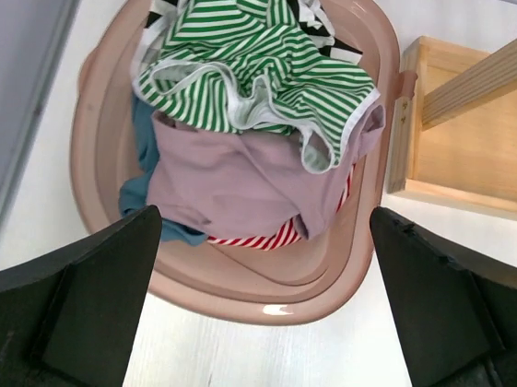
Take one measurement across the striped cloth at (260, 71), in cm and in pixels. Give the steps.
True span ≈ 22.8 cm
Opposite edges: (179, 17), (350, 132)
Apparent span = sqrt((350 - 179)^2 + (132 - 17)^2) = 206 px
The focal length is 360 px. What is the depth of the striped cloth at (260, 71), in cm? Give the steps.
Distance = focal length * true span / apparent span = 360 * 22.8 / 206 = 39.8 cm
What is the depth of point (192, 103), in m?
0.370
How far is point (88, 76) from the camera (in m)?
0.374
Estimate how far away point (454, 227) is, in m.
0.527
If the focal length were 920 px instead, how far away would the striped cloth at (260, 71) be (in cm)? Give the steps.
Distance = focal length * true span / apparent span = 920 * 22.8 / 206 = 101.8 cm
